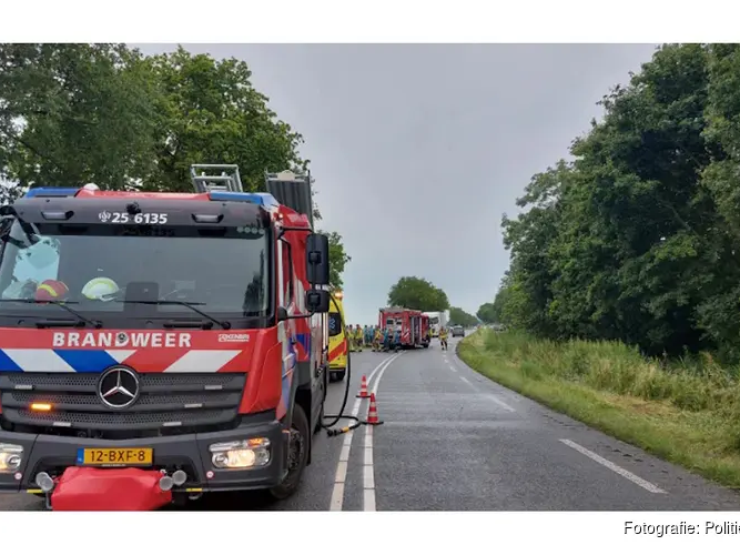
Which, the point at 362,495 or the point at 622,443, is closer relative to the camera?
the point at 362,495

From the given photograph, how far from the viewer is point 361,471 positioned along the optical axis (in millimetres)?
7734

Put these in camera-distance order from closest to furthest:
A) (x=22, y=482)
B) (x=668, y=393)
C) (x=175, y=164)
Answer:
(x=22, y=482) → (x=668, y=393) → (x=175, y=164)

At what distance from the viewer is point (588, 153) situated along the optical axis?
28045 millimetres

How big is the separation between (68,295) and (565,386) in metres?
14.9

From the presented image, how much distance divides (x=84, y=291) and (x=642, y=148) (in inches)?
984

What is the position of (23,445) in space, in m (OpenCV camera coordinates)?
(-2.65, 1.28, 4.88)

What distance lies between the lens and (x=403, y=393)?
17.1 m

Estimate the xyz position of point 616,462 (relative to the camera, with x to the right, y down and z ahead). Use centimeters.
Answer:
(329, 247, 860)

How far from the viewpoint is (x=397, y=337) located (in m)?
45.7

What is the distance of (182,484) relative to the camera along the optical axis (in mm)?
4926

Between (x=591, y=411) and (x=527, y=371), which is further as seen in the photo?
(x=527, y=371)

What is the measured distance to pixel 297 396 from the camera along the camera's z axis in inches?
268

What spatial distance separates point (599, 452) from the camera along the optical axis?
932cm

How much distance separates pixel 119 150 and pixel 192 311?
11161 millimetres

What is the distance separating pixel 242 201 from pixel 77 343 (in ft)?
5.91

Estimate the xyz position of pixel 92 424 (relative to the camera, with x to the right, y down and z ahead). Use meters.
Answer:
(-2.15, 1.14, 4.94)

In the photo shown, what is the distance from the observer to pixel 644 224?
2661 centimetres

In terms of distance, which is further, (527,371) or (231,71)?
(231,71)

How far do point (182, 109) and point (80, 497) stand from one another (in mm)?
24204

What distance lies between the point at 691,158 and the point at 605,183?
11.3 ft

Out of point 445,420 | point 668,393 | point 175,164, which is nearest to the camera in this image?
point 445,420

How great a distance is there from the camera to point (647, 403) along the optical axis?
14.9m
